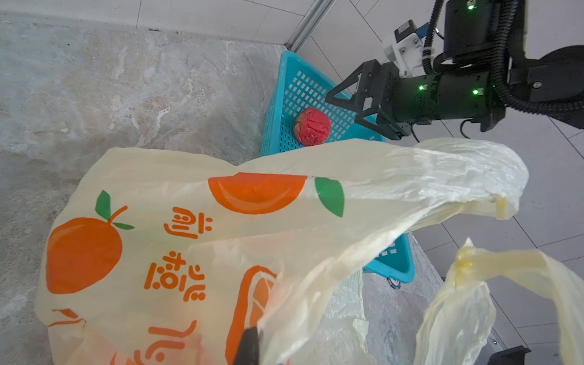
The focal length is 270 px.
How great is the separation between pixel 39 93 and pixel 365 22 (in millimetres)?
694

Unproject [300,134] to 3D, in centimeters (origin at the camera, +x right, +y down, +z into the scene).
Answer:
(1.2, -9.3, 57.3)

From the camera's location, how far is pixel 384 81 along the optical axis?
397mm

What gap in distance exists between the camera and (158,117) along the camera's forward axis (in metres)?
0.376

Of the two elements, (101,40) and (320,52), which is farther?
(320,52)

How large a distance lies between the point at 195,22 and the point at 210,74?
0.122 m

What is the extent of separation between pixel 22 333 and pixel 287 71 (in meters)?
0.521

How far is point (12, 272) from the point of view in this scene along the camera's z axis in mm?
202

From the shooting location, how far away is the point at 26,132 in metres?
0.256

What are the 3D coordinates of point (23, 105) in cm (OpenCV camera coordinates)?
(-31.1, -8.4, 26.6)

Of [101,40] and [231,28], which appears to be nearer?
[101,40]

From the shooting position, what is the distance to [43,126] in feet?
0.884

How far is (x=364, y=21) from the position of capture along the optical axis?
0.702 meters

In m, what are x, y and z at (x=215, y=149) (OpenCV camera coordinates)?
(-0.126, -0.049, 0.417)

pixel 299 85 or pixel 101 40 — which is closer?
pixel 101 40

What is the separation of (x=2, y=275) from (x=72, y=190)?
0.094 m

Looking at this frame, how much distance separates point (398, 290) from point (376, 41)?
1.783 ft

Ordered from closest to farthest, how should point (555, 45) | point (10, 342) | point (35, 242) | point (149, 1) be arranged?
1. point (10, 342)
2. point (35, 242)
3. point (149, 1)
4. point (555, 45)

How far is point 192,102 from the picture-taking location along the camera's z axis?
43.4 cm

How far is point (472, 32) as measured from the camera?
1.053 feet

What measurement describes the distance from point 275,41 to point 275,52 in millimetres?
46

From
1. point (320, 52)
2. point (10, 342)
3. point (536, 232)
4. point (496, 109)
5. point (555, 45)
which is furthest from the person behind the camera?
point (320, 52)

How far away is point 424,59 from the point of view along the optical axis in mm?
397
